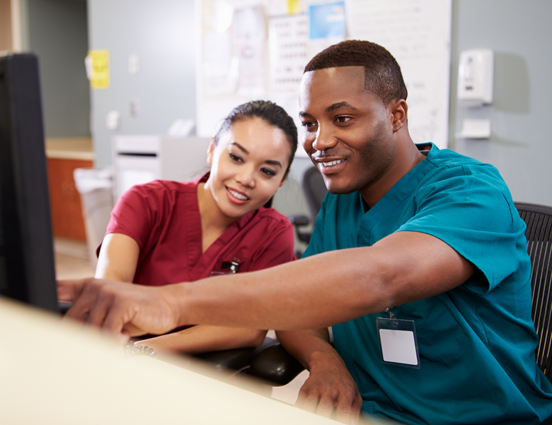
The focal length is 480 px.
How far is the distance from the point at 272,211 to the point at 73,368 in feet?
2.90

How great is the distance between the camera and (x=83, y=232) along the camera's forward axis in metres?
4.26

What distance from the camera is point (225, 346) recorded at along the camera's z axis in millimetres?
959

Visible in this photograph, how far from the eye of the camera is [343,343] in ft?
3.29

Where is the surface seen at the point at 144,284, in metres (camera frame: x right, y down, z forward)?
(-0.32, 0.17, 1.16)

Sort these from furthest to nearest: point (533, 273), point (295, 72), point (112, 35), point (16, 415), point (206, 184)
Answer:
point (112, 35), point (295, 72), point (206, 184), point (533, 273), point (16, 415)

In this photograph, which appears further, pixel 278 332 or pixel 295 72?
pixel 295 72

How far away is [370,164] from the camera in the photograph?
909 mm

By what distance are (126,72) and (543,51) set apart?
3001 mm

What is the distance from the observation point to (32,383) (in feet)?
1.30

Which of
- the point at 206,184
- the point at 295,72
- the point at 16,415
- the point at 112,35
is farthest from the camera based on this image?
the point at 112,35

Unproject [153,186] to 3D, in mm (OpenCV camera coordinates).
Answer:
(-302, -63, 1188)

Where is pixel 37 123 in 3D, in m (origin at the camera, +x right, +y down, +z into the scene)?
(-0.19, -0.07, 0.39)

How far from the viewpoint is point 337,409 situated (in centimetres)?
81

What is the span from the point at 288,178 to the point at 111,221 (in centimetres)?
54

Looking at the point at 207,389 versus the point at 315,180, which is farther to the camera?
the point at 315,180

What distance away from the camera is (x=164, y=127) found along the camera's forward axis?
3689mm

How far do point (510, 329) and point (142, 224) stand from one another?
788 mm

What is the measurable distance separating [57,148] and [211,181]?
13.8ft

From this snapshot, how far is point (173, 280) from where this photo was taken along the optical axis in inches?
45.0

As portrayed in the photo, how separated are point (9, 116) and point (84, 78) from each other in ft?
18.3

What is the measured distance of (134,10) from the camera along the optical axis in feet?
12.3

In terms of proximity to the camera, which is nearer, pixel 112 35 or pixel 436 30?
pixel 436 30
